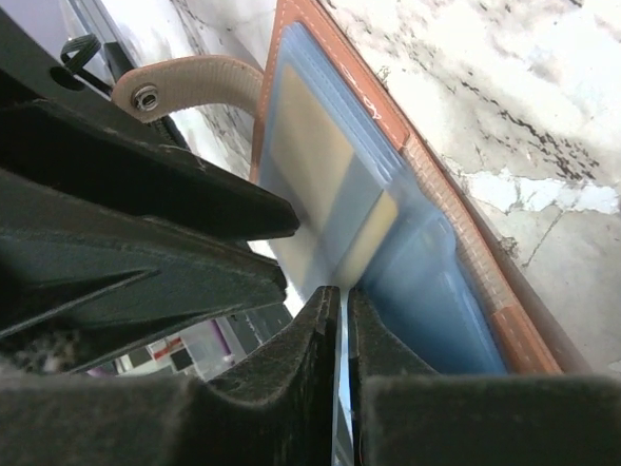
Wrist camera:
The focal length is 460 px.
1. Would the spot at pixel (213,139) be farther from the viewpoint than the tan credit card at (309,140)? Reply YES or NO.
YES
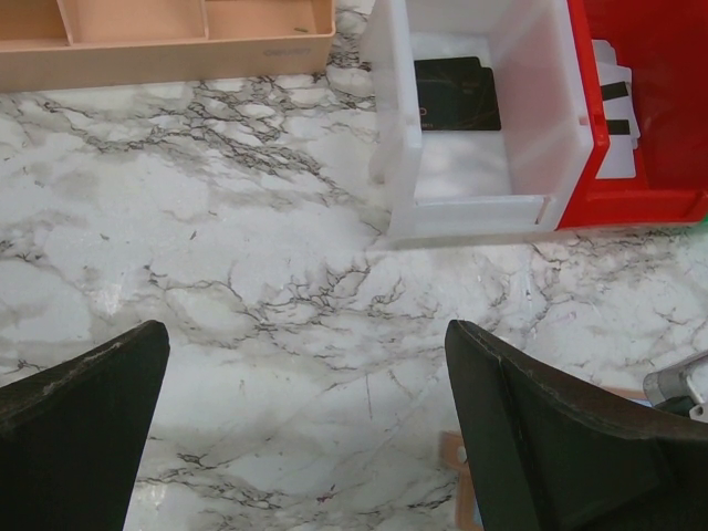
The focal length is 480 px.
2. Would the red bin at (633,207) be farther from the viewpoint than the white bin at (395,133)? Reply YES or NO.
YES
